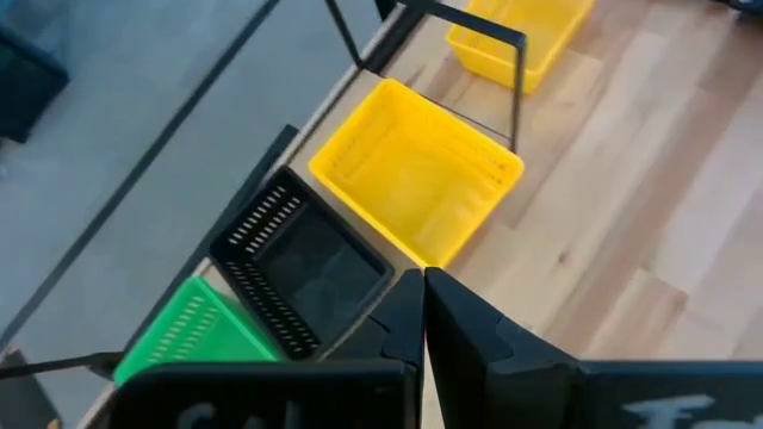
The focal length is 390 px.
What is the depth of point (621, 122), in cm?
39.6
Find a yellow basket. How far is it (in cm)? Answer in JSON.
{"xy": [416, 185], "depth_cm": 38.8}
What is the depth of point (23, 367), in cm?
32.5
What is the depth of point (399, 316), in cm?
7.5
